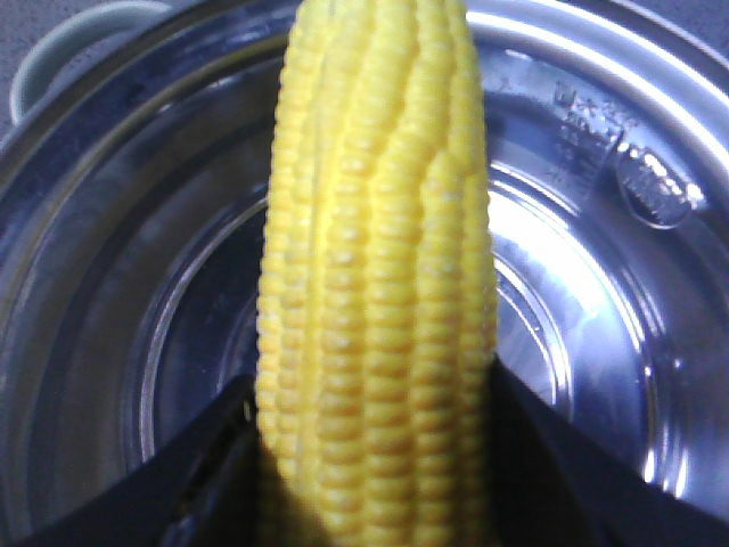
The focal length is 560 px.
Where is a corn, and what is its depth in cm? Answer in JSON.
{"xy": [378, 302], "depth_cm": 9.1}
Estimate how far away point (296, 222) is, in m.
0.098
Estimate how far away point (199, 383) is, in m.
0.206
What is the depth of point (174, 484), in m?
0.072
